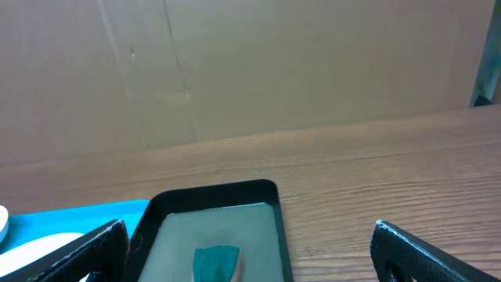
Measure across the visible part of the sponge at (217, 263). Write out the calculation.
True size ~ 4.6 cm
Edges: (193, 263), (236, 263)
Size in pixels = 236 - 193 = 43 px
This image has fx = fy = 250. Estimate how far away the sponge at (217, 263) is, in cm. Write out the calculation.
Depth = focal length * true size / size in pixels = 250 * 4.6 / 43 = 26.7 cm
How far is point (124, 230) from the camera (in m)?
0.10
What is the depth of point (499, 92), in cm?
59.0
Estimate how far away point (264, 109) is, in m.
0.62
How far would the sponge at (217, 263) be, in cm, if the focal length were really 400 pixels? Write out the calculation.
Depth = focal length * true size / size in pixels = 400 * 4.6 / 43 = 42.8 cm
